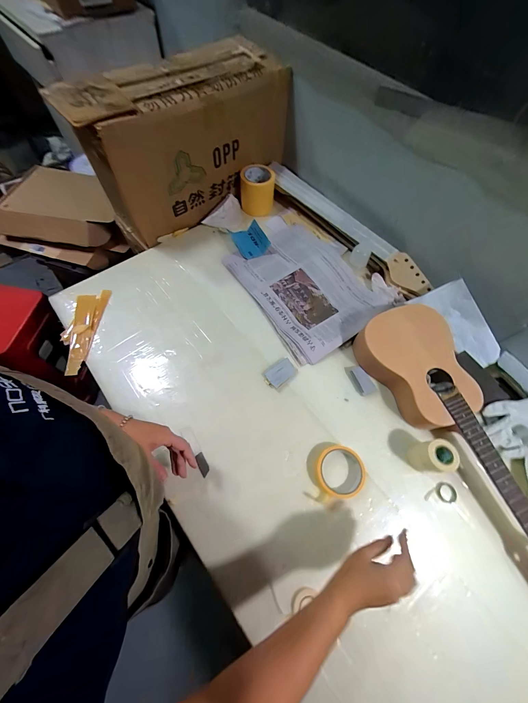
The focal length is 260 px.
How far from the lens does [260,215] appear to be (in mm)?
879

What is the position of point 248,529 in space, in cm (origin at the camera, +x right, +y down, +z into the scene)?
(-2.8, 33.0, 48.6)

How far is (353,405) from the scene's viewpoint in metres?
0.587

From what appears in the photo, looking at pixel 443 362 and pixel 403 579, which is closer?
pixel 403 579

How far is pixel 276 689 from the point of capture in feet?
0.902

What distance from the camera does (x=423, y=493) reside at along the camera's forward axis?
1.695 feet

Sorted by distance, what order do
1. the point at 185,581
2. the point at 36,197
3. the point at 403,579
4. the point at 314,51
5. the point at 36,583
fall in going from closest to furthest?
the point at 36,583
the point at 403,579
the point at 314,51
the point at 185,581
the point at 36,197

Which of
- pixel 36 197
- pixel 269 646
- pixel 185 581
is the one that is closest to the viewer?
pixel 269 646

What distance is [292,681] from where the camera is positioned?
0.927 feet

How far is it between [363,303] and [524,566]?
59.5 centimetres

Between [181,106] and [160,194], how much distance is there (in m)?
0.192

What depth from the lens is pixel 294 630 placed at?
32.1cm

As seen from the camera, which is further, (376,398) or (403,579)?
(376,398)

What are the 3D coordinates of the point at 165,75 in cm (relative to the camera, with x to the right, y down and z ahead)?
(-24.6, -69.1, 65.5)

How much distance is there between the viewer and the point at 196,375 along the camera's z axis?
2.000 ft

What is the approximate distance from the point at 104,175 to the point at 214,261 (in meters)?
0.330

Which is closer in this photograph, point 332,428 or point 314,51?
point 332,428

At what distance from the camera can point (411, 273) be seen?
681 mm

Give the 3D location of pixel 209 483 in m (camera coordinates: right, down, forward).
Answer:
(-0.106, 0.256, 0.507)

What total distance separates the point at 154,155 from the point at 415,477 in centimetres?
90.5

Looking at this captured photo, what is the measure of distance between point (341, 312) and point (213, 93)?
2.062 feet

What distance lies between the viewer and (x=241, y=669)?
29.4 cm

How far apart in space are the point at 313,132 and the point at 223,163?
47.2cm
